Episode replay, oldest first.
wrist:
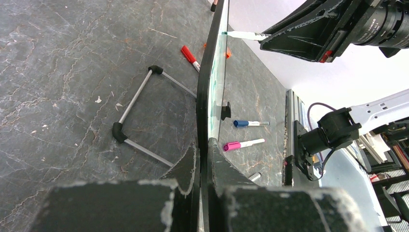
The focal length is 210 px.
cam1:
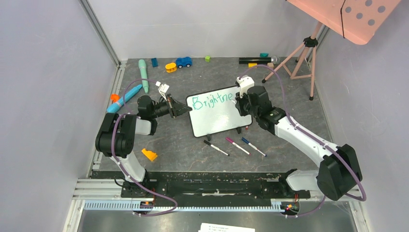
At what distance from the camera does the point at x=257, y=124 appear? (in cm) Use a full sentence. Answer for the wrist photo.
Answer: The point at x=257, y=124 lies at roughly 48.8 cm from the camera.
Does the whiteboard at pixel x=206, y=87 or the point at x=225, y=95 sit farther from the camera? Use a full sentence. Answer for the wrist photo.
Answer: Of the two, the whiteboard at pixel x=206, y=87 and the point at x=225, y=95, the farther is the point at x=225, y=95.
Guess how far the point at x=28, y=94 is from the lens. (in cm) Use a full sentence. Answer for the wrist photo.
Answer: From where the picture was taken, the point at x=28, y=94 is about 20.8 cm away.
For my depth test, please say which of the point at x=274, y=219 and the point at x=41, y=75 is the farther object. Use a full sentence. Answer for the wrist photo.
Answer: Of the point at x=274, y=219 and the point at x=41, y=75, the one sitting further away is the point at x=41, y=75.
